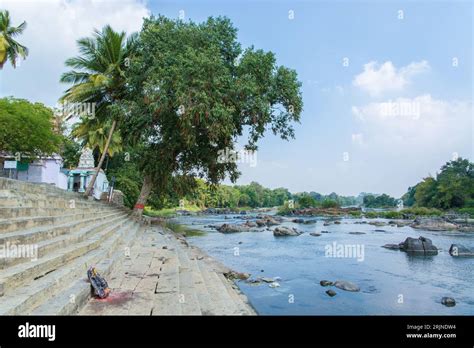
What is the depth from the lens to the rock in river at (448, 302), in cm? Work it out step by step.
Edge pixels: (441, 300), (456, 303)
Physical span across the view ~ 38.9 cm
Span in the image = sqrt((456 - 441)**2 + (303 - 300)**2) = 15 px
Focal length ~ 350 px
Depth = focal length * physical span / span in the image = 350 * 38.9 / 15 = 907.7 cm
